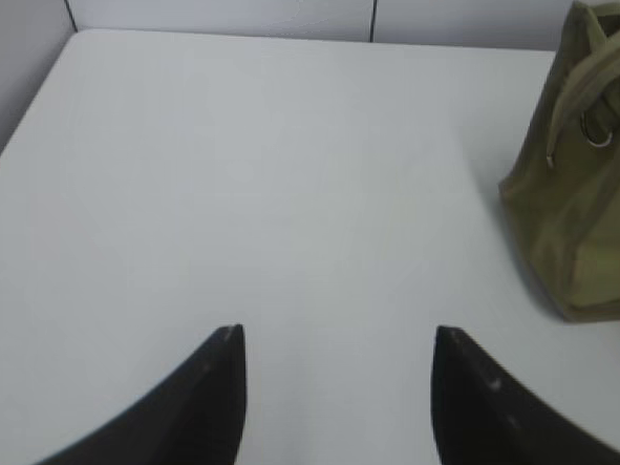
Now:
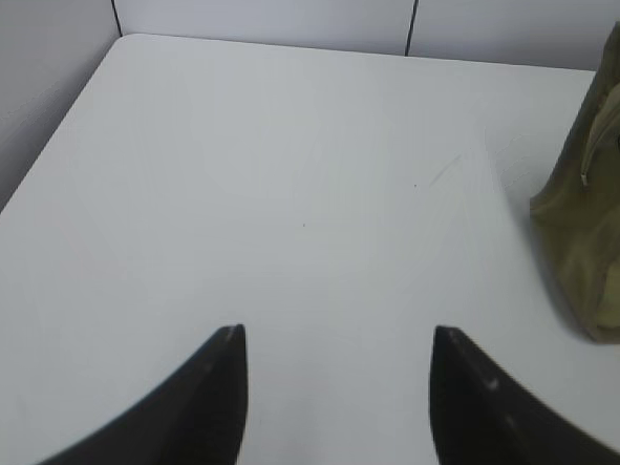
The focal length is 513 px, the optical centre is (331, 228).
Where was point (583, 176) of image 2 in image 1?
[549, 158]
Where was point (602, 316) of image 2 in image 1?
[573, 296]
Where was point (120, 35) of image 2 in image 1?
[75, 30]
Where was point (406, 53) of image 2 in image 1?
[370, 39]
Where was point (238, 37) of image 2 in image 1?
[199, 29]
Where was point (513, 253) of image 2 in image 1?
[484, 237]
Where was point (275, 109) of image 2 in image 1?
[240, 102]
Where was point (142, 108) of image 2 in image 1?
[101, 106]
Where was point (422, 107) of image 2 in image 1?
[389, 94]
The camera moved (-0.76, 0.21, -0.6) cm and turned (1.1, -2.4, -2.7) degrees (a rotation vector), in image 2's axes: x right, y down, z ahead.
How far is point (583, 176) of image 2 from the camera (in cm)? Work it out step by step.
Match in image 1: (549, 158)
Lens distortion: small
Corrected for the turn = (549, 158) rotated by (-1.1, 2.4, 2.7) degrees = (577, 178)
Parallax in x = 577 - 583 = -6 px, too small to triangulate
Depth: about 41.6 cm
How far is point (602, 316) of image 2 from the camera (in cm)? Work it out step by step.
Match in image 1: (573, 296)
Lens distortion: small
Corrected for the turn = (573, 296) rotated by (-1.1, 2.4, 2.7) degrees = (597, 320)
Parallax in x = 597 - 602 = -5 px, too small to triangulate
Depth: about 41.1 cm
